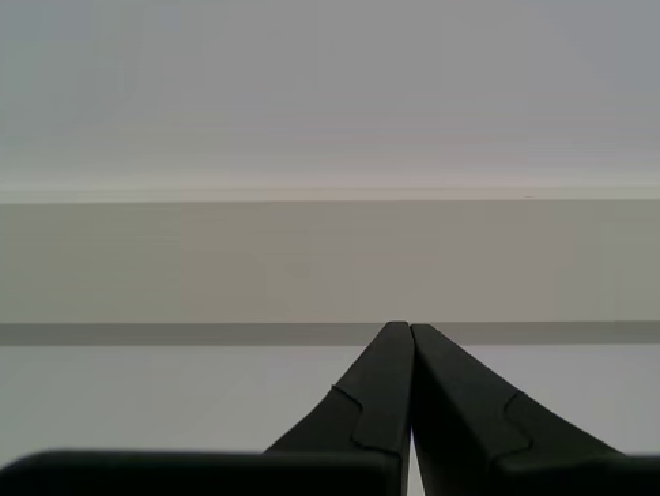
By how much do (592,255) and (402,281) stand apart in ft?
0.51

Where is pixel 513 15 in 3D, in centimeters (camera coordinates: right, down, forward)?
(13.6, -17.2, 38.7)

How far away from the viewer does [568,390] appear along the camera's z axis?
459 mm

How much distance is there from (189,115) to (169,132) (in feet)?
0.07

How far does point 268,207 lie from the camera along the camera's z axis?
431 millimetres

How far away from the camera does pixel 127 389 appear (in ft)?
1.63

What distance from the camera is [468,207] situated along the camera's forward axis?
0.42 meters

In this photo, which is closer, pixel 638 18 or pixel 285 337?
pixel 638 18

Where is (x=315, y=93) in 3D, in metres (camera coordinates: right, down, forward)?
(-0.011, -0.120, 0.414)

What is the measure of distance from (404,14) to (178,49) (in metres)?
0.17

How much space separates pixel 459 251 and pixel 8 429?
0.45m

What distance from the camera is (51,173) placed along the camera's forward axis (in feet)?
1.48

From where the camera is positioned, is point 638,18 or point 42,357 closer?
point 638,18

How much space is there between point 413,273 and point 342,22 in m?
0.20

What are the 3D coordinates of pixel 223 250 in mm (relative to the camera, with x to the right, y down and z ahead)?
(-87, 2, 447)

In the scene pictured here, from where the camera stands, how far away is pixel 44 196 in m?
0.45

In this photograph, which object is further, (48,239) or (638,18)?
(48,239)

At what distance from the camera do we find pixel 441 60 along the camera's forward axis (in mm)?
400

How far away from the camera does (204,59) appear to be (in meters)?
0.41

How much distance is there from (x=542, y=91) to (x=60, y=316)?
0.45m

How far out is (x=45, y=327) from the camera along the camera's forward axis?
0.49 m
